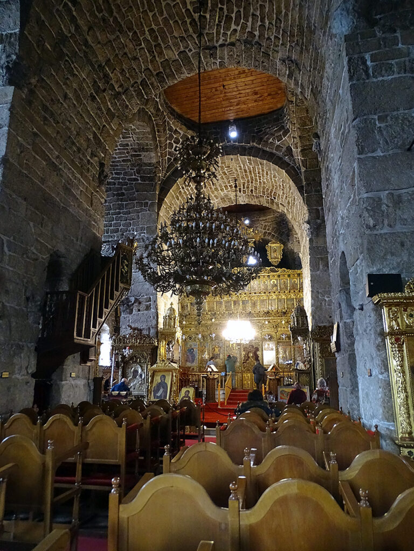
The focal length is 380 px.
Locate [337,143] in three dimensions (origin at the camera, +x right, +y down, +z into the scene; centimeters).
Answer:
(191, -194, 552)

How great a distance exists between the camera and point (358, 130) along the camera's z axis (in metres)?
4.41

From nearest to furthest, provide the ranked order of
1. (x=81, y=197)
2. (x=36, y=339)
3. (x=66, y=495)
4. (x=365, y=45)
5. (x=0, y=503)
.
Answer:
(x=0, y=503) → (x=66, y=495) → (x=365, y=45) → (x=36, y=339) → (x=81, y=197)

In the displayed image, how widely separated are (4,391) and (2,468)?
2920 mm

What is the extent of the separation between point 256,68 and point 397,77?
458 cm

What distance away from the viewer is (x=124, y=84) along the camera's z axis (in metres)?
8.13

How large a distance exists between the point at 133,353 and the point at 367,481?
10.2 meters

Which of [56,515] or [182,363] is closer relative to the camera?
[56,515]

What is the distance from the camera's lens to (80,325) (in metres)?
6.18

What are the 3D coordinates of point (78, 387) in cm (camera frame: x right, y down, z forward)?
(-247, 216, 725)

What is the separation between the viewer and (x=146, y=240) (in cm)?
1214

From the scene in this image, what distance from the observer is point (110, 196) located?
1264 cm

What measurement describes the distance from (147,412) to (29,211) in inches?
141

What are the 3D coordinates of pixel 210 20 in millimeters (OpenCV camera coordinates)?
(70, -5136, 7543)

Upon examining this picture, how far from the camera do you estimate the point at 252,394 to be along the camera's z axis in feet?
20.8

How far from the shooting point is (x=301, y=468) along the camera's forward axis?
2.31 m

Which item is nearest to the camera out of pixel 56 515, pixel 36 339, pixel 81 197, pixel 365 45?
pixel 56 515

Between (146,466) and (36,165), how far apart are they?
4798 mm

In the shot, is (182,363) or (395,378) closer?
(395,378)

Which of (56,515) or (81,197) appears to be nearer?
(56,515)

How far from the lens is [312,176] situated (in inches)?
433

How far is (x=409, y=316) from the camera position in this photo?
149 inches

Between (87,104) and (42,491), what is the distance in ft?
22.3
